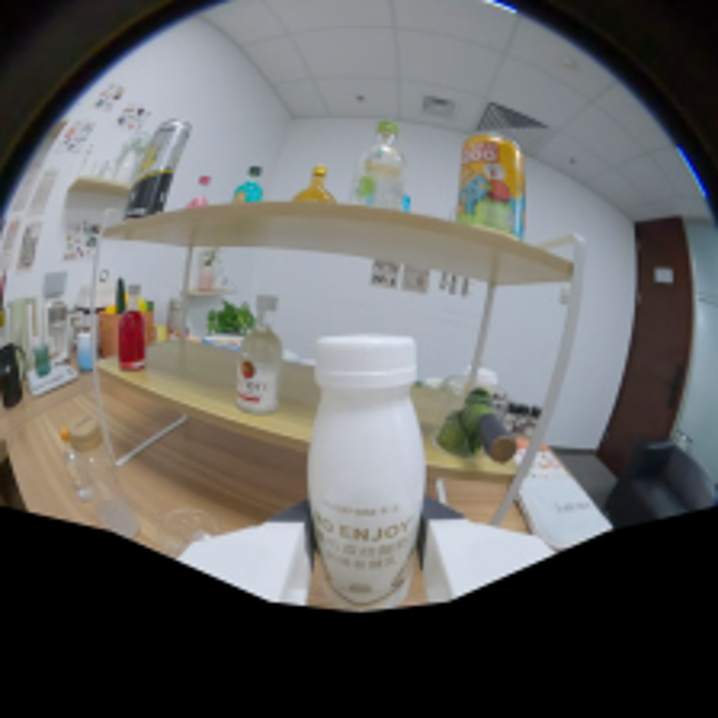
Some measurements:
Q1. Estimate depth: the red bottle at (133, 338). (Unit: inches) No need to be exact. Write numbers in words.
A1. Nine inches.

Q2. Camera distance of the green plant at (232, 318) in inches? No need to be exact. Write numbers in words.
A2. Fifty-four inches.

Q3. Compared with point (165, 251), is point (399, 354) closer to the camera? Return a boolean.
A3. True

